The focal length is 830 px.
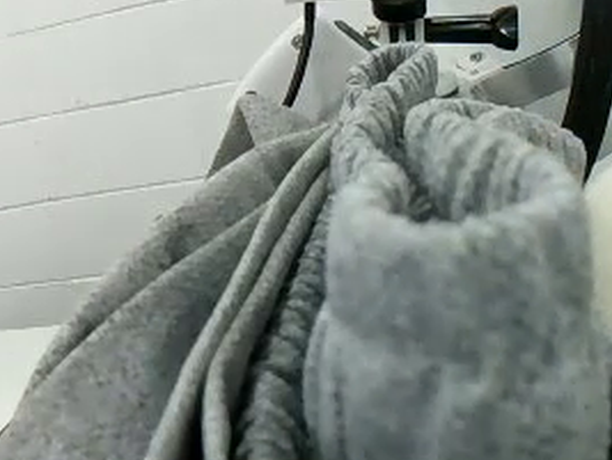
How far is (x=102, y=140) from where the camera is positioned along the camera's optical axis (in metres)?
1.690

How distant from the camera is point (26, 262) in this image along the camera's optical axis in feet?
5.831

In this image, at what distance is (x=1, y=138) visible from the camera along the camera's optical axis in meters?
1.713

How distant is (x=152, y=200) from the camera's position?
1710mm

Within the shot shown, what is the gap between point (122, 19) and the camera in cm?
162.3

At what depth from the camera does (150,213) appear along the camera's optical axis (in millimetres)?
1717

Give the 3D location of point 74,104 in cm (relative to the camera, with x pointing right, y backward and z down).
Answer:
(-48.4, -167.7, -26.7)

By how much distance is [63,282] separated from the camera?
1.779m

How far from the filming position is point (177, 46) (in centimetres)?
162.8

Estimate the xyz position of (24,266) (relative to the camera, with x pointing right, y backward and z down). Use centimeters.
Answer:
(-63.1, -178.0, 7.7)

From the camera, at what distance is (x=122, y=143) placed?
1687 mm

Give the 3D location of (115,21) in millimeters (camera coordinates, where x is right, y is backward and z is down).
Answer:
(-387, -1626, -428)
